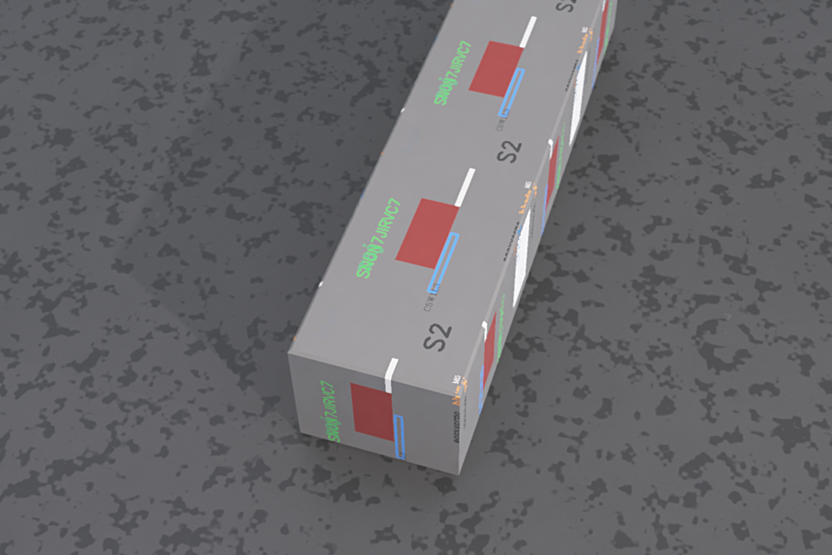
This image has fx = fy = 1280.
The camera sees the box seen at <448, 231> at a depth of 33.5 cm.
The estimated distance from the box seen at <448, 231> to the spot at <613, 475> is 7.6 cm.
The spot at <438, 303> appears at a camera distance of 32.0 cm.
